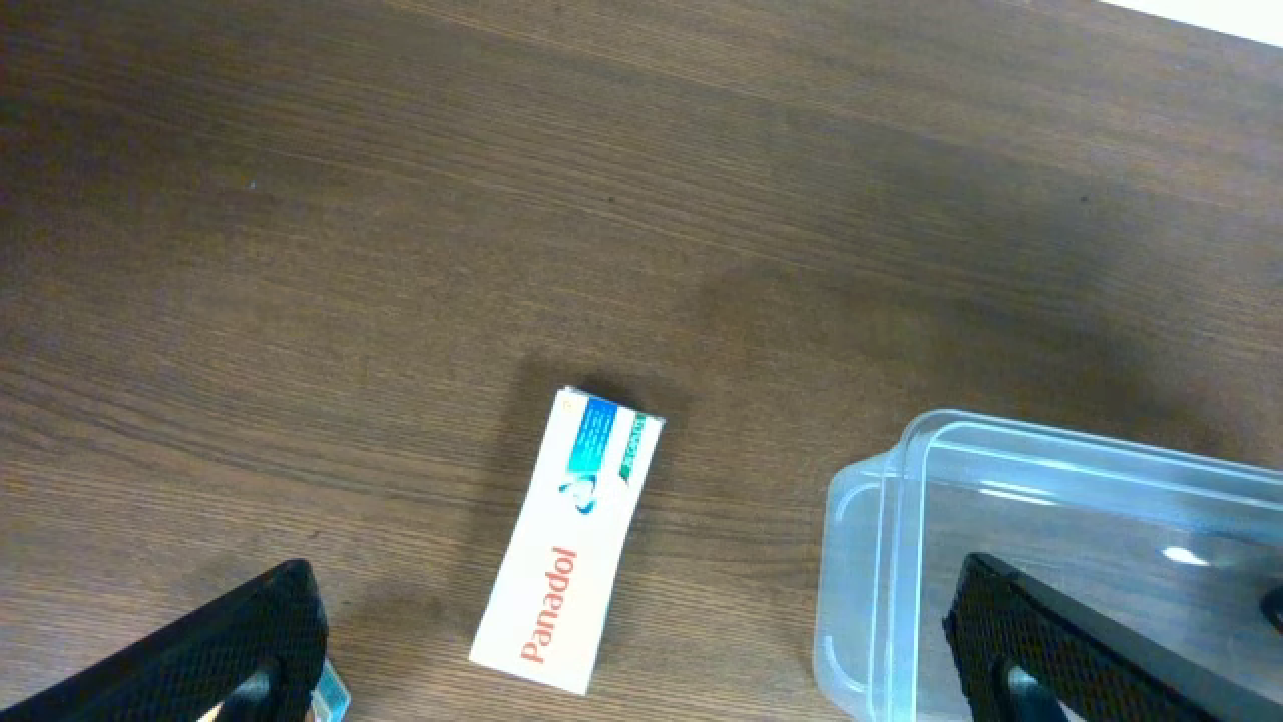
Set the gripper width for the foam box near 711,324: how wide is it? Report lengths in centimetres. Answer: Not in this picture
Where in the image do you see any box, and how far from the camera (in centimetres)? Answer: 568,540, 28.0 centimeters
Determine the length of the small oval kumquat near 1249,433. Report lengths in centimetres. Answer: No small oval kumquat in view
